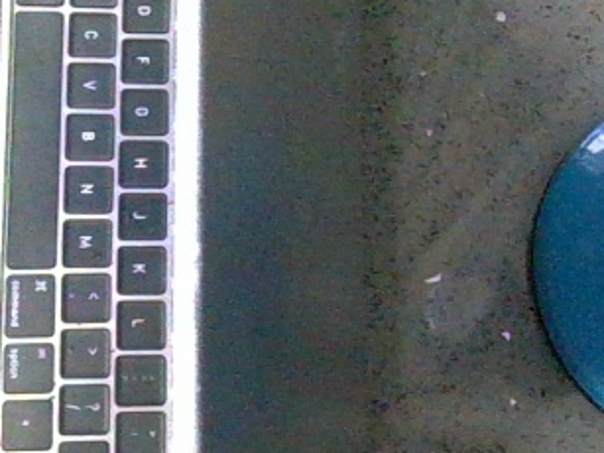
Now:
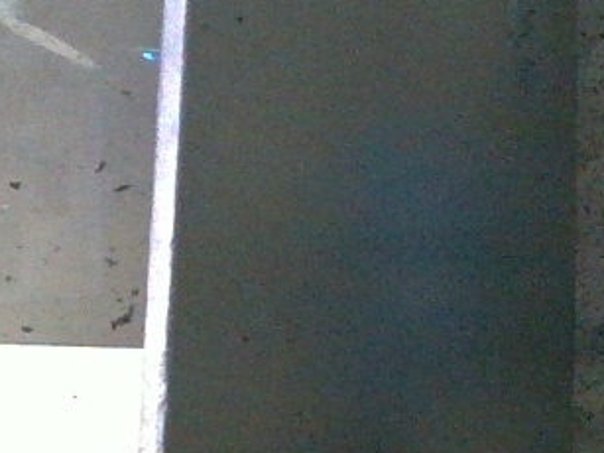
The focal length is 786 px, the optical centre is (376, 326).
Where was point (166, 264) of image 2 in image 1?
moved
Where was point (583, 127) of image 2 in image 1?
[369, 143]
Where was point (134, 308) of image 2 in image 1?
out of view
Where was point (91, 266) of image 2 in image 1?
out of view
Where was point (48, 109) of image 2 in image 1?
out of view
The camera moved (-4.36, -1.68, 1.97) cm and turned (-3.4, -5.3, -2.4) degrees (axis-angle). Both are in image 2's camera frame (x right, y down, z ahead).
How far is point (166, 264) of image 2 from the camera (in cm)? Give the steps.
Same point in image 1: it moved, so can't triangulate
Depth by eye: about 6.8 cm
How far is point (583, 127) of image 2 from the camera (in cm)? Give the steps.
Same point in image 1: (369, 143)
Lens distortion: small
Corrected for the turn = (369, 143) rotated by (3.4, 5.3, 2.4) degrees = (451, 94)
Shift in x = 451 - 583 = -132 px
Pixels from centre = 451 - 376 = 75 px
Depth = (focal length * move right - pixels from centre * move ahead) / shift = (786 * (-4.36) - 75 * 1.97) / (-132) = (-3426.96 - 147.75) / (-132) = -3574.71 / (-132) = 27.1 cm
